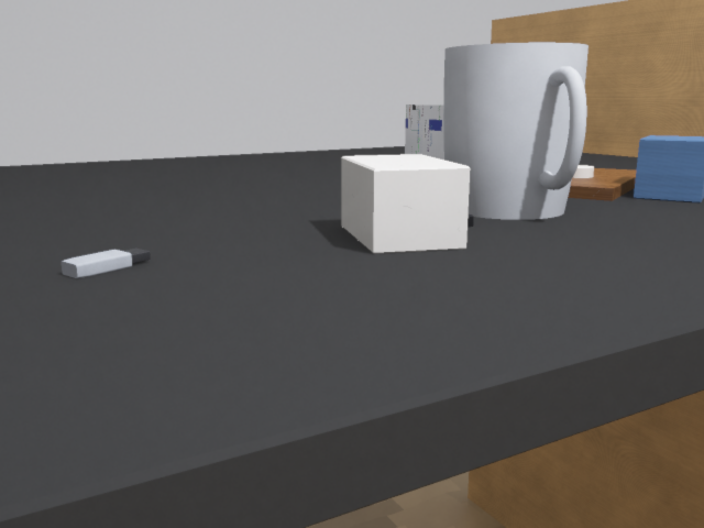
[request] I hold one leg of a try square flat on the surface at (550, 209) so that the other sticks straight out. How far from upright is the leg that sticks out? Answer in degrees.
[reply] 81°
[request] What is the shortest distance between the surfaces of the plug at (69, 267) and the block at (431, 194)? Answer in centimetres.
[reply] 11.8cm
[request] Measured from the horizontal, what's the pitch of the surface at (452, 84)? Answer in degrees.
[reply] 89°
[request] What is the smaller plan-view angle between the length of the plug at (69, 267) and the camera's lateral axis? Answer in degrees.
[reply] 53°
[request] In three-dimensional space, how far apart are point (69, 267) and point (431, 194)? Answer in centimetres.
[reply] 18.8cm
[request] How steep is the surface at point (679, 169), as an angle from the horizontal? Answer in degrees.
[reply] 90°
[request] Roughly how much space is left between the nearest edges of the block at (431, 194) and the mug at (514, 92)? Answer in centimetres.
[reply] 4.3cm
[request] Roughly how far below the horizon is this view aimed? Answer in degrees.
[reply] 14°
